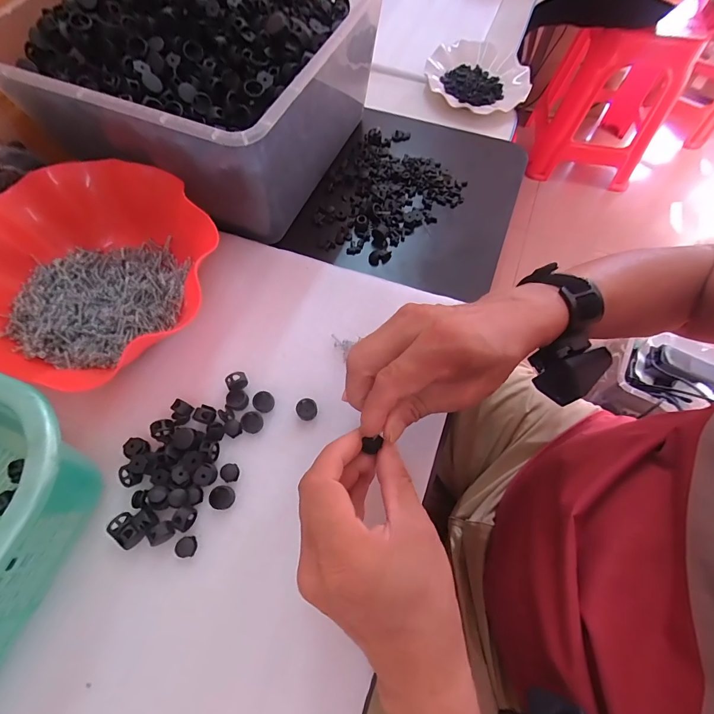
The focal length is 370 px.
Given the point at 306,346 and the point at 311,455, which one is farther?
the point at 306,346

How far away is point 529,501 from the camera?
1.129ft

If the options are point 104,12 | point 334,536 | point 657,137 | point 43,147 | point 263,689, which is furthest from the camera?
point 657,137

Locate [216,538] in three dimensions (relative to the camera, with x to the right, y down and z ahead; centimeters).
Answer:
(-10.4, 13.5, 27.4)

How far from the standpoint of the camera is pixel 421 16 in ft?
2.929

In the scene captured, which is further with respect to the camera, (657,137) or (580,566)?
(657,137)

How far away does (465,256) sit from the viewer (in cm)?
38.5

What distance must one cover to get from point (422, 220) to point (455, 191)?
5.8 cm

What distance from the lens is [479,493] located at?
43.0 cm

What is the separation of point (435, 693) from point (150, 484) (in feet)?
0.765

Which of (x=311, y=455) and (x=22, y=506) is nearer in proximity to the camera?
(x=22, y=506)

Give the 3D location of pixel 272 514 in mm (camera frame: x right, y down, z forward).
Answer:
(-65, 120, 282)

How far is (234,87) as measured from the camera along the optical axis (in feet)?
1.039

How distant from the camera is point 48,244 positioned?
35.6cm

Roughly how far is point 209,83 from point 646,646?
50.3cm

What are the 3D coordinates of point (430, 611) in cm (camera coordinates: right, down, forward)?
(3.7, 12.7, 18.4)

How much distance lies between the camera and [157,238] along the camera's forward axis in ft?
1.221

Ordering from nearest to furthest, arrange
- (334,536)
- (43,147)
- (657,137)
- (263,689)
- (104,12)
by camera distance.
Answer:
(334,536) → (263,689) → (104,12) → (43,147) → (657,137)

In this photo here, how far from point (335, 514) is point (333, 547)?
0.014m

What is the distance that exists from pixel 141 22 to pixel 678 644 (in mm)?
600

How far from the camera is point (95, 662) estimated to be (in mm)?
246

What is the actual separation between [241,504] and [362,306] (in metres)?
0.198

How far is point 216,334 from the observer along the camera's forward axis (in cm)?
34.4
